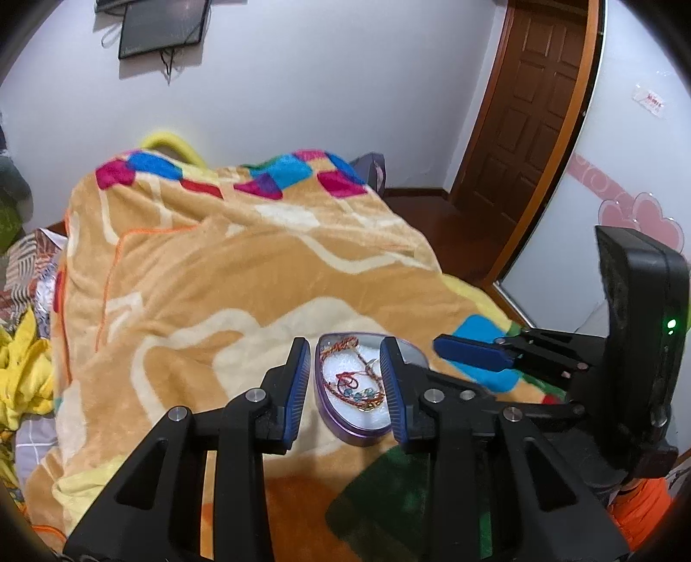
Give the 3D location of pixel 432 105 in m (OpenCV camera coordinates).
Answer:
(0.596, -1.200, 1.486)

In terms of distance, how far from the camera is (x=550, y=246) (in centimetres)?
91.0

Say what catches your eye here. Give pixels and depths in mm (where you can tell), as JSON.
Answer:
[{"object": "dark screen", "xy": [159, 31]}, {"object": "tan fleece blanket", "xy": [215, 281], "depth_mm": 258}, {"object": "brown door", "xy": [527, 108], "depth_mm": 1195}, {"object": "braided bracelet", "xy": [345, 386]}, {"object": "purple heart-shaped tin", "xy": [355, 435], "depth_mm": 171}]

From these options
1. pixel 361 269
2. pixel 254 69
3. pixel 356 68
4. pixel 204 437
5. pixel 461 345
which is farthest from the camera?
pixel 356 68

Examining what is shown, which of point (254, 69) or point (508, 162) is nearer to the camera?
point (254, 69)

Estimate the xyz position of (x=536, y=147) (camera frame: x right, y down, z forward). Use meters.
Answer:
(1.248, -0.864, 1.254)

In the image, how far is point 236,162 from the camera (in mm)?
1224

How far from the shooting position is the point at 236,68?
872 millimetres

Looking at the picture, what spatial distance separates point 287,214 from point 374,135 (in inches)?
48.96

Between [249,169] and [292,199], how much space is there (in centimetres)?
18.9

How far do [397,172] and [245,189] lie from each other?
1.448 m

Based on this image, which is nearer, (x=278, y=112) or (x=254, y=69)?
(x=254, y=69)

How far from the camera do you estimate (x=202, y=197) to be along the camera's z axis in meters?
0.434

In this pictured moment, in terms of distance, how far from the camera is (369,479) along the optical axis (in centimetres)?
16.1

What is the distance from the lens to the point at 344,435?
0.178 metres

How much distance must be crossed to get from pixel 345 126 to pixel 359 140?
139 millimetres

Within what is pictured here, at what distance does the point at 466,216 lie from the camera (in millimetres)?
1976

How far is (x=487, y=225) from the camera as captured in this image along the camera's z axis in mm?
1799
